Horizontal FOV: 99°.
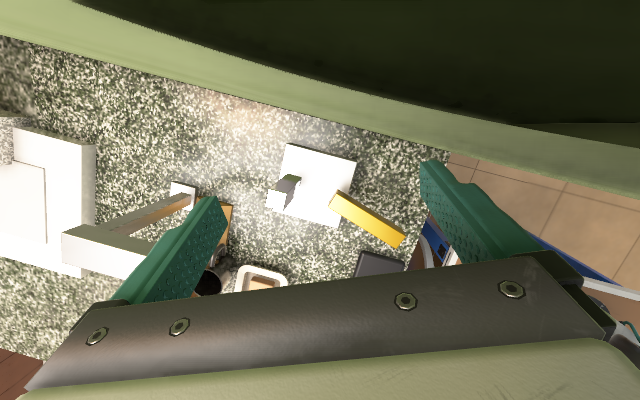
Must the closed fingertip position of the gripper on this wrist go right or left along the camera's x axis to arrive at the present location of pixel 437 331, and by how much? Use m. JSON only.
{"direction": "right", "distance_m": 0.023}

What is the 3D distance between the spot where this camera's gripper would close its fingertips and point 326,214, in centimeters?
39.6

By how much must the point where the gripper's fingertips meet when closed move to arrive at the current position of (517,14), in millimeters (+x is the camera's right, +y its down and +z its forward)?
(141, -128, 41)

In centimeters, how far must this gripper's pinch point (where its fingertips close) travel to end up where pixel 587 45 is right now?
24.4

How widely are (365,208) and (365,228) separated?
0.034 meters

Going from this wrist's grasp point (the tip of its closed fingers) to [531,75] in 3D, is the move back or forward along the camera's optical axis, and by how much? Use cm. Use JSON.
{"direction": "forward", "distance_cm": 15.4}

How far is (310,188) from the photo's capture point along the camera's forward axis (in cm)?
53.6

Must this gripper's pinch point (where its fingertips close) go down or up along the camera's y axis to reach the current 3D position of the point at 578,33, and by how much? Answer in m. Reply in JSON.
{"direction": "up", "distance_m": 0.117}

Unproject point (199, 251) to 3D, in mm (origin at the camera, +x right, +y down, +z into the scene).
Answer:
(-56, 24, 128)

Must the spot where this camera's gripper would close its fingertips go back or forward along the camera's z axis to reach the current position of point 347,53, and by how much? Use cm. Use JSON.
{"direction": "forward", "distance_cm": 26.3}

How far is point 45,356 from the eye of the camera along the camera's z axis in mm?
773

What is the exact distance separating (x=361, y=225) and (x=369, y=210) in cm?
3.1

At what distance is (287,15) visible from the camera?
1.042 feet

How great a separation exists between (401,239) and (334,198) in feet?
0.439

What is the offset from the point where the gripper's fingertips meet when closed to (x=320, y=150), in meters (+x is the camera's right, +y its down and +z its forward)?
(0.002, -0.095, 0.391)

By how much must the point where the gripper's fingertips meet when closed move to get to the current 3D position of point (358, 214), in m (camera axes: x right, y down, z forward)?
(0.066, 0.027, 0.310)

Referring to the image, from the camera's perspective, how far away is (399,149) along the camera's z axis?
1.755 feet

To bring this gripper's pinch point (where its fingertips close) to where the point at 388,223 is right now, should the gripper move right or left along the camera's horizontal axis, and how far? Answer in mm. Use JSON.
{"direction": "right", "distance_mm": 119}

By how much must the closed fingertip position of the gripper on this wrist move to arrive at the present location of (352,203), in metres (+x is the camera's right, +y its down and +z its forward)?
(0.056, 0.009, 0.306)

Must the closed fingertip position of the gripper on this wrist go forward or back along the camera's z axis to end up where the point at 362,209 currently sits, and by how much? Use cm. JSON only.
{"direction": "forward", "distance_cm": 30.7}
